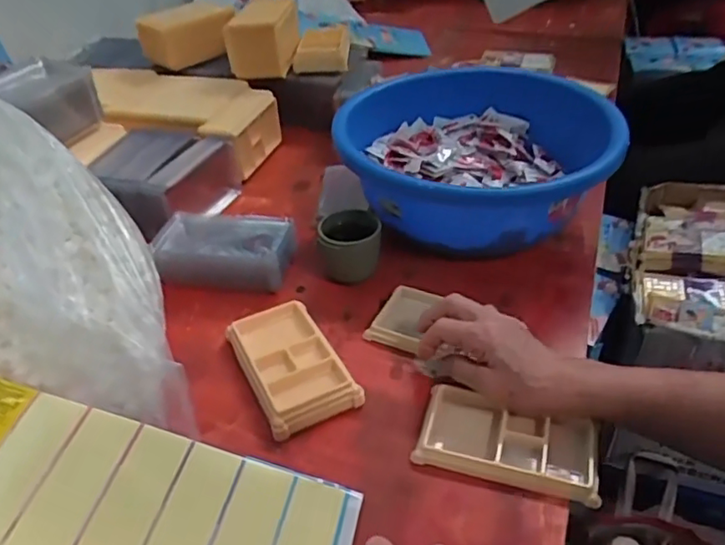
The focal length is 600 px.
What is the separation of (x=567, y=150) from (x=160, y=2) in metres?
0.932

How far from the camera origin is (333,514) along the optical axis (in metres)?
0.443

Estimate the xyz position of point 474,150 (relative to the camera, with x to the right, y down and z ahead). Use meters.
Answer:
(0.146, -0.160, 0.786)

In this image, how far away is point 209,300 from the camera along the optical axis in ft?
2.106

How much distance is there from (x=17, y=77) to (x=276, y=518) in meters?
0.680

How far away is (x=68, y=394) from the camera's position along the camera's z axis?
18.12 inches

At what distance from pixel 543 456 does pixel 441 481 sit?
0.087 metres

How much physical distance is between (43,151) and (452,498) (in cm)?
47.0

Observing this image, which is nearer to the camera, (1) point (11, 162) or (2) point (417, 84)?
(1) point (11, 162)

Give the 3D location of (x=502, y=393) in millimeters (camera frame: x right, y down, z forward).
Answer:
(113, 97, 484)

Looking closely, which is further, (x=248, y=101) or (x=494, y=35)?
(x=494, y=35)

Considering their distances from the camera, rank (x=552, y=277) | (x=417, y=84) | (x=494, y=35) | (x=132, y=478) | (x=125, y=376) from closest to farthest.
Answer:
(x=132, y=478) < (x=125, y=376) < (x=552, y=277) < (x=417, y=84) < (x=494, y=35)

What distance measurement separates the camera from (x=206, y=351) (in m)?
0.581

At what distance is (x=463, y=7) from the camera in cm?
123.7

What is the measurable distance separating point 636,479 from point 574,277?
44.4 centimetres

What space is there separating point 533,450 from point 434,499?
0.094 metres

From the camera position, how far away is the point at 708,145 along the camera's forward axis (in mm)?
1057

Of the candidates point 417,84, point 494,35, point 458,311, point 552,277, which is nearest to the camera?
point 458,311

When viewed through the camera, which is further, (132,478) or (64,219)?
(64,219)

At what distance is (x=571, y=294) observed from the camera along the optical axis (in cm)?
62.4

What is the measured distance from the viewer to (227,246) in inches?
27.35

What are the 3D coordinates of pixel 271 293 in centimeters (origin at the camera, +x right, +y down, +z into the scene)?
(-9.7, 2.3, 64.2)

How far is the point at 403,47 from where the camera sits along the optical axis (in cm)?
125.0
